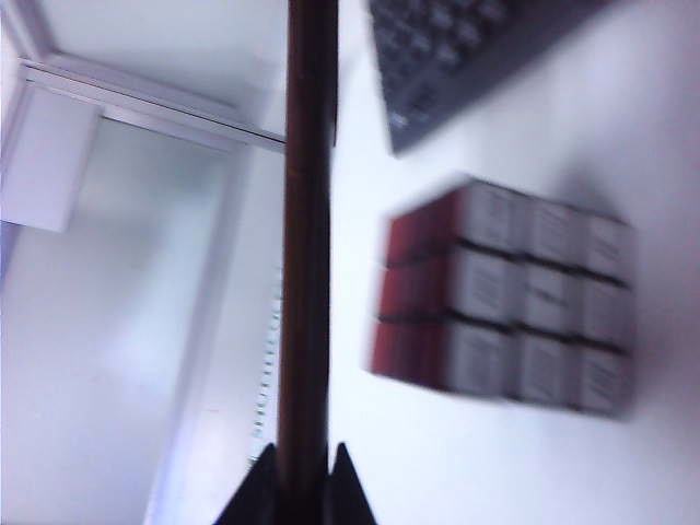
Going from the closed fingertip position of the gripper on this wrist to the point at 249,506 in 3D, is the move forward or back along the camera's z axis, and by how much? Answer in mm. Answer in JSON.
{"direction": "back", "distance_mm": 17}

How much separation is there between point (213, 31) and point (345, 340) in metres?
0.38

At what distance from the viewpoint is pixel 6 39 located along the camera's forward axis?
590 millimetres

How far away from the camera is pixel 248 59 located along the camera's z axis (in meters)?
0.59

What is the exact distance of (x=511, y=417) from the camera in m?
0.19

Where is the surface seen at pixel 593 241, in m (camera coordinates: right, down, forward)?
(0.069, -0.006, 0.144)

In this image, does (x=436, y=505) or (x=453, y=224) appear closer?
(x=453, y=224)

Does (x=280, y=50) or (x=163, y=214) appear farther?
(x=163, y=214)

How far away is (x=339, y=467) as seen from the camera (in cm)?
8.8

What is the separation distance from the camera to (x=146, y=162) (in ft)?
2.29

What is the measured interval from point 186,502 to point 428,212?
0.63m

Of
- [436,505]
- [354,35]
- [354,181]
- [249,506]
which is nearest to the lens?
[249,506]

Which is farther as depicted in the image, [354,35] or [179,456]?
[179,456]

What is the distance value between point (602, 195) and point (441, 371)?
8.7 centimetres

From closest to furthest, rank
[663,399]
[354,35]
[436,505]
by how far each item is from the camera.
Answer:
[663,399] → [436,505] → [354,35]

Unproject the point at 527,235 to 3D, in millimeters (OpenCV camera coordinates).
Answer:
(47, -7, 137)

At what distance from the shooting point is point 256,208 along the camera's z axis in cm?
72.5

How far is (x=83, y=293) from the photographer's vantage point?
2.141 ft

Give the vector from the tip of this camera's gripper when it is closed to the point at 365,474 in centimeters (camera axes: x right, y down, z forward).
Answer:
(1.5, 9.1, 20.5)

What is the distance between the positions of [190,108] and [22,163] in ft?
0.72

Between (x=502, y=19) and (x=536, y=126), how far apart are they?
0.152ft

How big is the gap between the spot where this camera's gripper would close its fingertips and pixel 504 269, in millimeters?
70

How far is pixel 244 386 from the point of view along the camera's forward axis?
0.68m

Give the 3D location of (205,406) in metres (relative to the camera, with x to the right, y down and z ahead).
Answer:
(-0.200, 0.192, 0.661)

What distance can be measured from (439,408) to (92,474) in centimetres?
56.9

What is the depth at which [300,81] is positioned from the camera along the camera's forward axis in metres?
0.08

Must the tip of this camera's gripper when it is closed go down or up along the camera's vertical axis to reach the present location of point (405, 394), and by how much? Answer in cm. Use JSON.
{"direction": "down", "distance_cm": 3.6}
